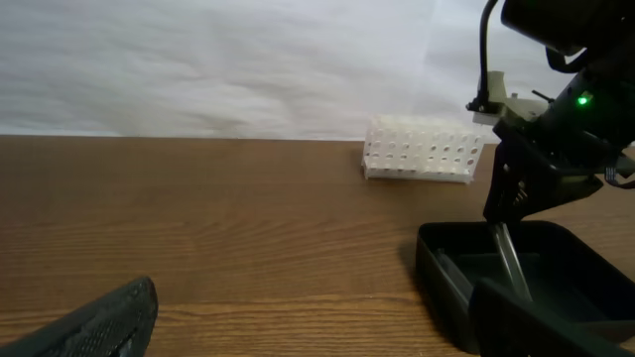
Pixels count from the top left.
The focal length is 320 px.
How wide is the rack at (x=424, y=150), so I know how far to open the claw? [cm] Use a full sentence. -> From the image, the width of the rack at (x=424, y=150) is estimated at 9.7 centimeters.
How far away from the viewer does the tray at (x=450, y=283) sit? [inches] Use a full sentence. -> The camera sees the tray at (x=450, y=283) at a depth of 11.5 inches.
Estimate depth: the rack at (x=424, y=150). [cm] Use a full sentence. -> The distance from the camera to the rack at (x=424, y=150) is 50.1 centimeters.
